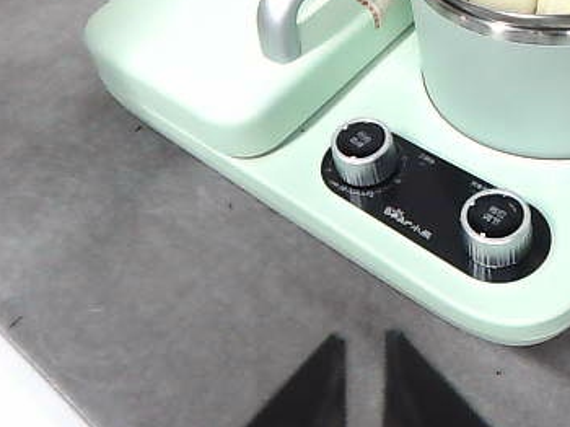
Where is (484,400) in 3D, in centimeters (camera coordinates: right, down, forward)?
(9.9, 9.3, 36.2)

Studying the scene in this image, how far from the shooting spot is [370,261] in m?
0.373

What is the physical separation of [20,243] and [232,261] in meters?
0.148

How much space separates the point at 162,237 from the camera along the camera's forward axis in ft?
1.559

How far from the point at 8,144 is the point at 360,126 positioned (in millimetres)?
298

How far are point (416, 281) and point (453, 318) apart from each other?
25mm

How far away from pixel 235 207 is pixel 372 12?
0.150 metres

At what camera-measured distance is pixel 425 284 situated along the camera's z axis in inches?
13.65

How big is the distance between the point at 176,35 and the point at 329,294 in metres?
0.182

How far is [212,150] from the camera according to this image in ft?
1.423

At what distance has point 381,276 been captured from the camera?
0.375m

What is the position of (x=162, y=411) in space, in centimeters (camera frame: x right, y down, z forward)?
(-6.4, 10.4, 40.4)

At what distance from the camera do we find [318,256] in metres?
0.437

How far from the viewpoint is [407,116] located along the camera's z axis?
1.354 ft

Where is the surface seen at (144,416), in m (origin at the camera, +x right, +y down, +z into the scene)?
(-0.073, 0.107, 0.404)

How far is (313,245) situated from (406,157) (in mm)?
86

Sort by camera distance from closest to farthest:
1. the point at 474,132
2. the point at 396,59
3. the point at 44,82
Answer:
the point at 474,132 < the point at 396,59 < the point at 44,82

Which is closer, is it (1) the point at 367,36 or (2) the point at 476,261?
(2) the point at 476,261

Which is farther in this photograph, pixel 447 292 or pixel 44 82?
pixel 44 82

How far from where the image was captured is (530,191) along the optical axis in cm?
36.2

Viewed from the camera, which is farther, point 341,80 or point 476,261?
point 341,80

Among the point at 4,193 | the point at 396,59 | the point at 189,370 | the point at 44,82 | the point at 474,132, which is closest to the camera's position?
the point at 474,132

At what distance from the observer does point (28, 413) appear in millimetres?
424
